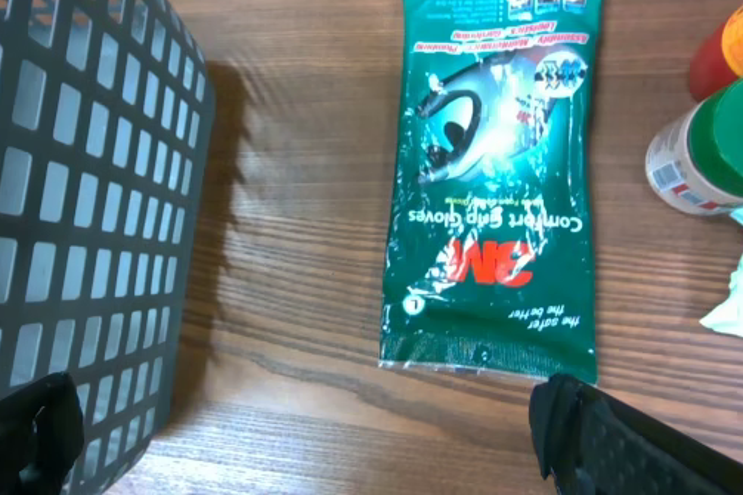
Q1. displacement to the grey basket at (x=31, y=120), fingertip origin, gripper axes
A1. Left: 116 mm, up: 26 mm and forward: 126 mm.

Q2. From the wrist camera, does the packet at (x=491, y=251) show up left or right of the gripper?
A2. Right.

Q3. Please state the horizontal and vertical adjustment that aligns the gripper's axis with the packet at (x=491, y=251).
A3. Right: 123 mm and down: 87 mm.

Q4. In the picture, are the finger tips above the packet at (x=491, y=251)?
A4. No.

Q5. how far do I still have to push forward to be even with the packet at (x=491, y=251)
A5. 220 mm.

